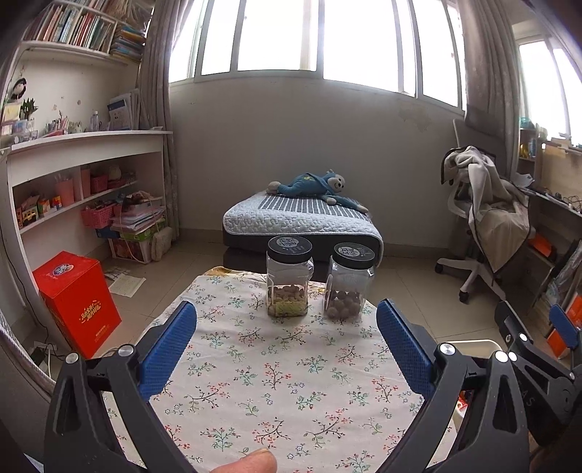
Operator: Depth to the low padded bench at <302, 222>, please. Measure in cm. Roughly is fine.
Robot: Looks like 75 cm.
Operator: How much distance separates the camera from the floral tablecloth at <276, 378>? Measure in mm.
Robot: The depth is 340 mm.
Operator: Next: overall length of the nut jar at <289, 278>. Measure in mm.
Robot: It's 182 mm long.
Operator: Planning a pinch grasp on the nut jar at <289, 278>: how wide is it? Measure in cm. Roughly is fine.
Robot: Just about 9 cm.
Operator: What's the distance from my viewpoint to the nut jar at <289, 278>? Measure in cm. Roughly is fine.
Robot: About 45 cm from the camera.
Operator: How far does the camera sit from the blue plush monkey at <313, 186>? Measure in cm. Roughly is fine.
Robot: The depth is 102 cm.
